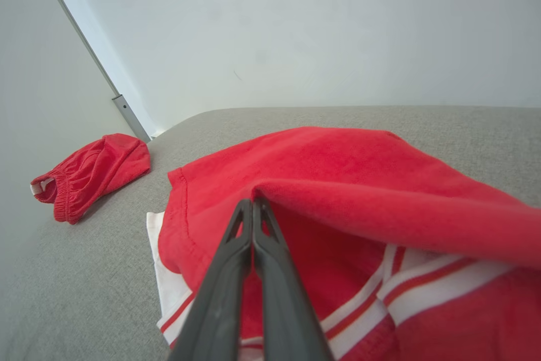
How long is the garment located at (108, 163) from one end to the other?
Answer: ~0.136 m
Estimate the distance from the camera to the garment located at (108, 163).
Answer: ~0.331 m
